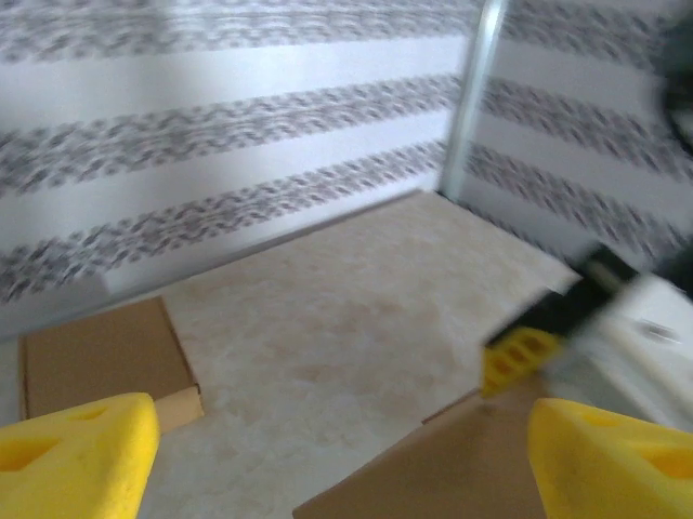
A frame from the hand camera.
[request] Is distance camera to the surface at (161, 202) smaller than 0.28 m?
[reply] no
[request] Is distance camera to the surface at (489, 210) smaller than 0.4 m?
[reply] no
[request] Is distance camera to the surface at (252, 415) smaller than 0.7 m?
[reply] yes
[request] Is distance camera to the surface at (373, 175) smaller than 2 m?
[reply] yes
